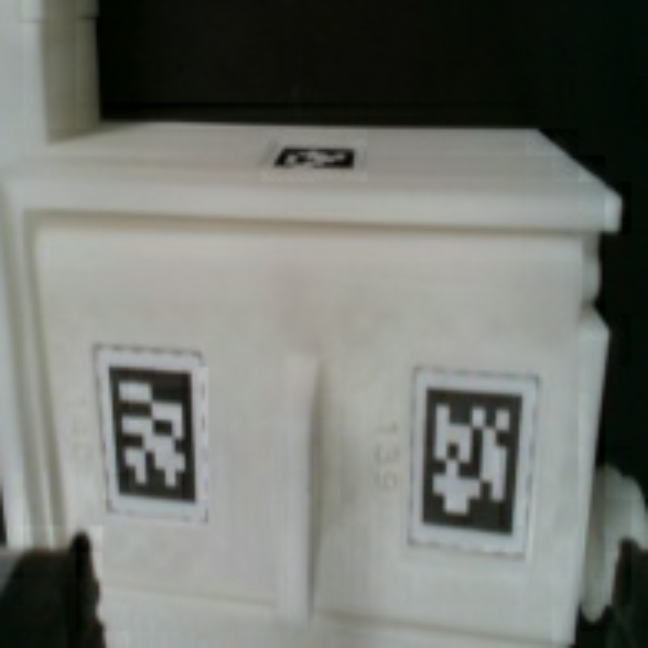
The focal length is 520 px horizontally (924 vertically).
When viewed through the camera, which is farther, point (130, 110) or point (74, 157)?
point (130, 110)

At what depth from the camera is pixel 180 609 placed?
0.13 meters

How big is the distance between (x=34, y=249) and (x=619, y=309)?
16.4cm

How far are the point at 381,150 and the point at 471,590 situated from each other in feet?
0.21

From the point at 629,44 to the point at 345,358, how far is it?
102mm

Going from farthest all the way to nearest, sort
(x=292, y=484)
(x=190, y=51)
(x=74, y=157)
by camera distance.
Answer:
(x=190, y=51)
(x=74, y=157)
(x=292, y=484)

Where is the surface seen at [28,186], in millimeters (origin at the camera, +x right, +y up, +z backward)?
(-66, 17, -115)

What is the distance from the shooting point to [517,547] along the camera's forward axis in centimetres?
11.8

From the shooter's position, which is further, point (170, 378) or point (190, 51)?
point (190, 51)

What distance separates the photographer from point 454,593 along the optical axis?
12.2cm

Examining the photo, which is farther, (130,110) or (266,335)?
(130,110)

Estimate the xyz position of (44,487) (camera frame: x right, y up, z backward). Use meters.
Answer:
(-0.069, -0.023, -0.129)

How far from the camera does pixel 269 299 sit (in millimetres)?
113

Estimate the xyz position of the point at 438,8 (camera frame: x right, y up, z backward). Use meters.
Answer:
(0.033, 0.052, -0.152)

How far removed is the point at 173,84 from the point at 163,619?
90 mm

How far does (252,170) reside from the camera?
0.12 metres

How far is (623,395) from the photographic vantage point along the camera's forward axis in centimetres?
16.8

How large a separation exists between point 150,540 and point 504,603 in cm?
8.4

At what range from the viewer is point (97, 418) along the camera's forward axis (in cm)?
12.4

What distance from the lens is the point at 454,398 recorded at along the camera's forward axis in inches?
4.44

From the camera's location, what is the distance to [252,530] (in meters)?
0.12

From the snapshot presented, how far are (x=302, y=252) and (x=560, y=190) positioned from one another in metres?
0.05

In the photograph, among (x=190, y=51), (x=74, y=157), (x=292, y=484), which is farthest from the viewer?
(x=190, y=51)
